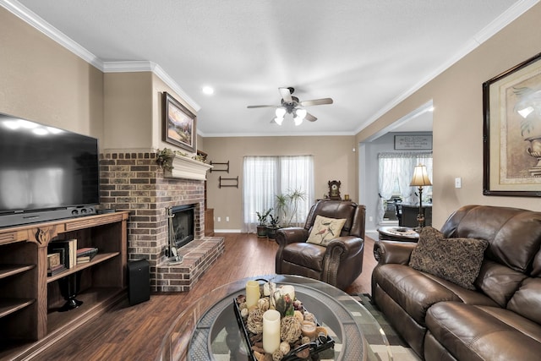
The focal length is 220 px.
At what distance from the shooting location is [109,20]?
183cm

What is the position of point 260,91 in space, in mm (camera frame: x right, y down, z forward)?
(-140, -1281, 3145)

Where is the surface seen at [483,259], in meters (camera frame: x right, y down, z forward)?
(1.57, 0.59, 1.60)

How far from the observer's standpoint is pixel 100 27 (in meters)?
1.90

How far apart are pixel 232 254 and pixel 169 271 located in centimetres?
144

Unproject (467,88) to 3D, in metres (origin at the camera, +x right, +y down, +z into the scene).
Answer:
(1.94, -0.91, 2.14)

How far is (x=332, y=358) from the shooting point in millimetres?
1002

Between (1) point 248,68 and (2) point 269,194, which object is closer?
(1) point 248,68

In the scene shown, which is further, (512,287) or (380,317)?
(380,317)

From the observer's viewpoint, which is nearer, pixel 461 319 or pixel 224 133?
pixel 461 319

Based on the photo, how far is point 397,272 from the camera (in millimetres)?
1771

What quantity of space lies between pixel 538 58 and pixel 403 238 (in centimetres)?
184

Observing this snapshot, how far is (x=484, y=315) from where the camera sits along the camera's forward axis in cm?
116

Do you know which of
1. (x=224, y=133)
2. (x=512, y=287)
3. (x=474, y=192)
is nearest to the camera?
(x=512, y=287)

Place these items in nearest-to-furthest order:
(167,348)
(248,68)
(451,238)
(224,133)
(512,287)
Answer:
(167,348)
(512,287)
(451,238)
(248,68)
(224,133)

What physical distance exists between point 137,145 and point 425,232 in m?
3.07

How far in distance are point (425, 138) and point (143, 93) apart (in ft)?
20.2

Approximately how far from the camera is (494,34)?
1856mm

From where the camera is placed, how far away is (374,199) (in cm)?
553

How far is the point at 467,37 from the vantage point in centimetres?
200

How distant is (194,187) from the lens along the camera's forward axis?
11.5 feet

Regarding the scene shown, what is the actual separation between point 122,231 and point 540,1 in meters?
4.01

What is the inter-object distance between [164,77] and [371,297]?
342 cm
